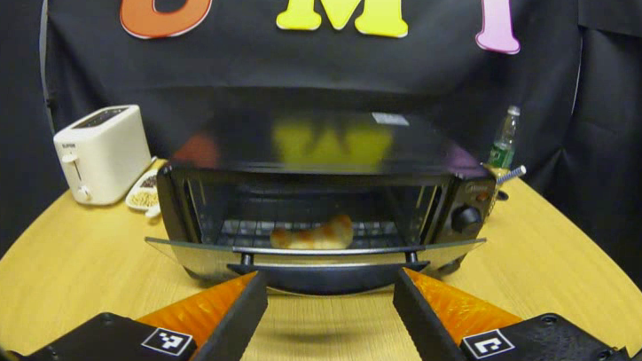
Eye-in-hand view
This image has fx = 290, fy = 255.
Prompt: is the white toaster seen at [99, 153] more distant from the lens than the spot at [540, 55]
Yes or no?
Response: no

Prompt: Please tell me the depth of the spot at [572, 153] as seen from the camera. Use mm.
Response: 672 millimeters

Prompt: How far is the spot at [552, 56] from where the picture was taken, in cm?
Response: 58.0 centimeters

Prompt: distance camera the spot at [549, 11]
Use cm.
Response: 51.9 centimeters

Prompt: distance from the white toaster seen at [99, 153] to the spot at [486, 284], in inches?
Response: 24.0 inches

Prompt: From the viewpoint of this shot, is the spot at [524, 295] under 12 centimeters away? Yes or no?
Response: no

